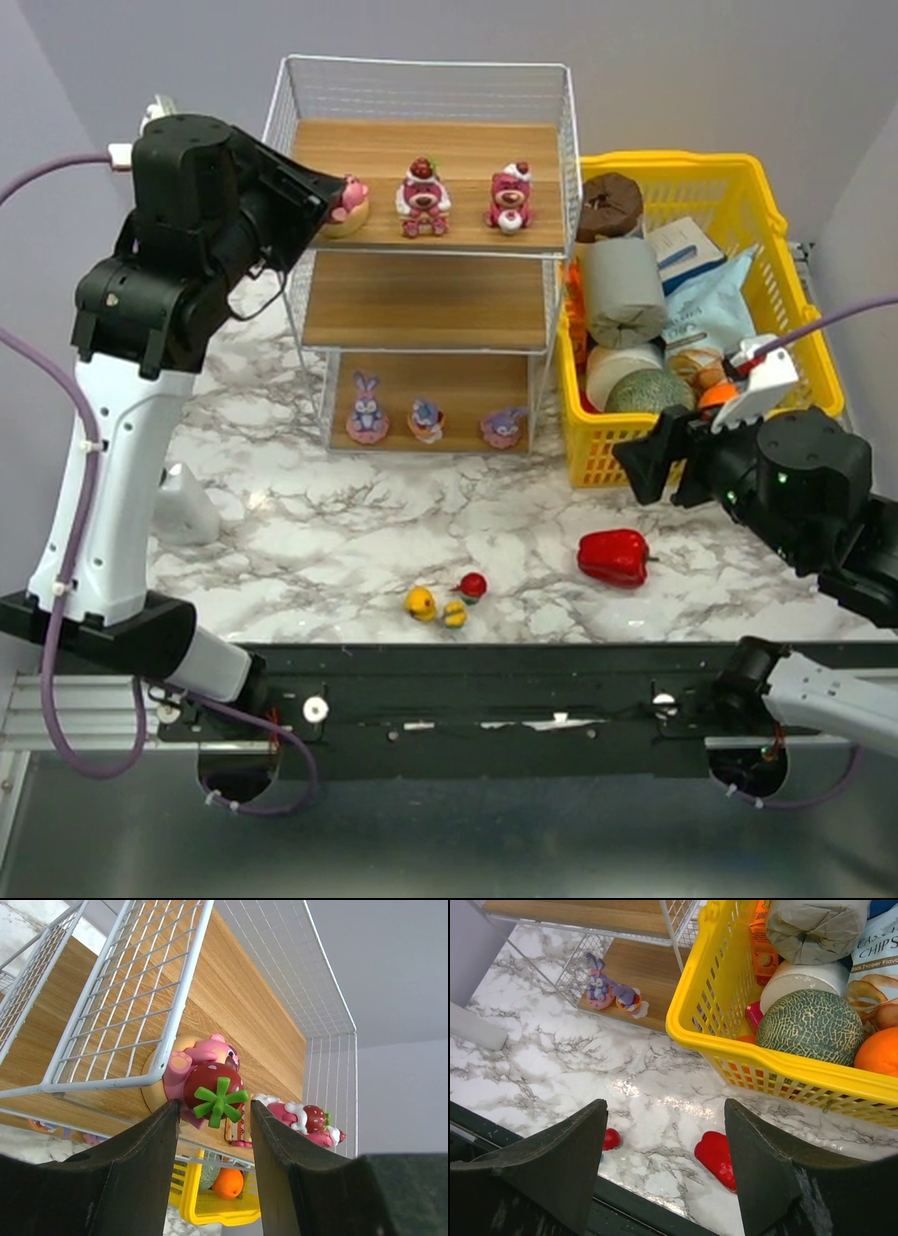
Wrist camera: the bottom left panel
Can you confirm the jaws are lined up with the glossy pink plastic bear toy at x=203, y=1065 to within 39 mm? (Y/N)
Y
